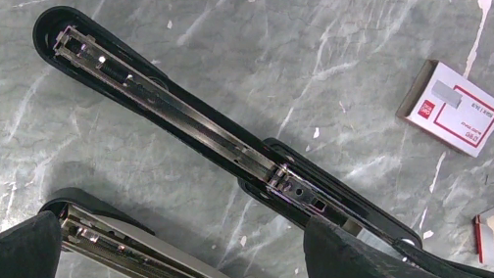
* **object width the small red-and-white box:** 3.9 centimetres
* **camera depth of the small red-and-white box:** 26.6 centimetres
